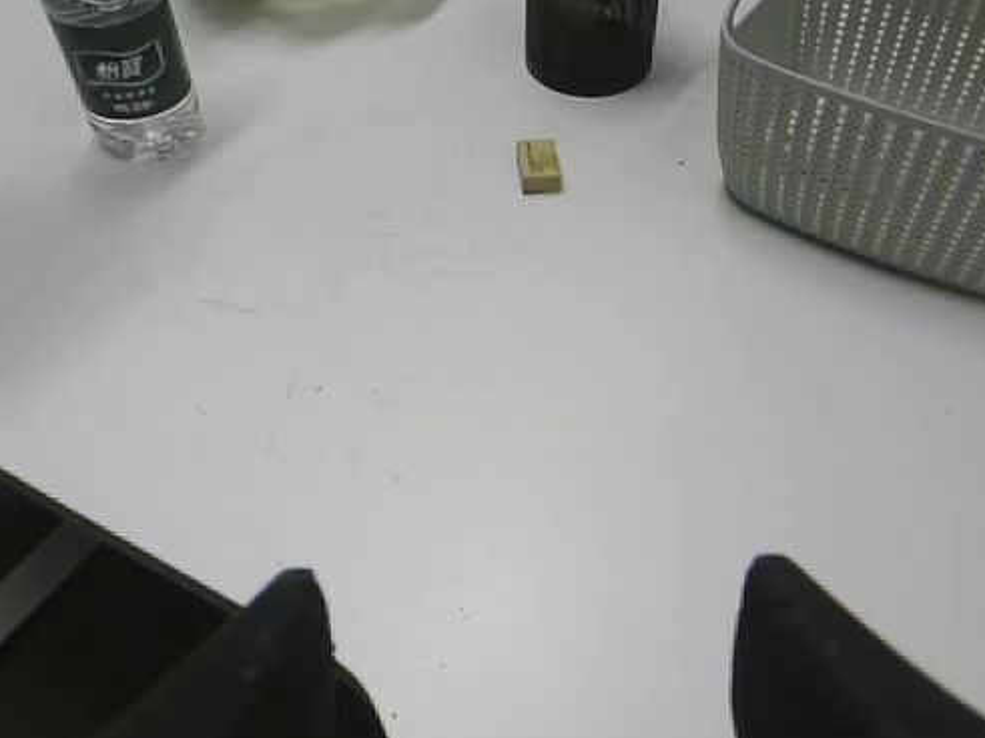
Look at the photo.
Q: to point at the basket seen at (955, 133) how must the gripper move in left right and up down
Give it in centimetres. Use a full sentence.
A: Getting the TCP in line with the basket takes 18.0 centimetres right and 1.3 centimetres up.
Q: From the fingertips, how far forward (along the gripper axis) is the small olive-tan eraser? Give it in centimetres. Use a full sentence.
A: Counting only the direction the gripper points, the small olive-tan eraser is ahead of the jaw tips by 44.1 centimetres.
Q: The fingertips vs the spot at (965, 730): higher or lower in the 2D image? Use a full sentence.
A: In the 2D image, the fingertips appear higher than the spot at (965, 730).
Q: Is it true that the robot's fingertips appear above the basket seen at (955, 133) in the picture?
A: No.
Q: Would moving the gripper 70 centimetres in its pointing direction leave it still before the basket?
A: No
